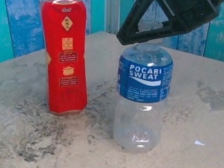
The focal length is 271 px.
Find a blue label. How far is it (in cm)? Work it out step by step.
Pixel: (143, 97)
Opposite edges: (118, 78), (169, 84)
Size in the image = √((169 - 118)² + (84 - 78)²) = 51 px
Actual size ≈ 6.0 cm
Distance from the camera = focal length · actual size / size in the image = 271 · 6.0 / 51 = 31.9 cm
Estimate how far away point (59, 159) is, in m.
0.34
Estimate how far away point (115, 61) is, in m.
0.64
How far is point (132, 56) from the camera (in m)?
0.31
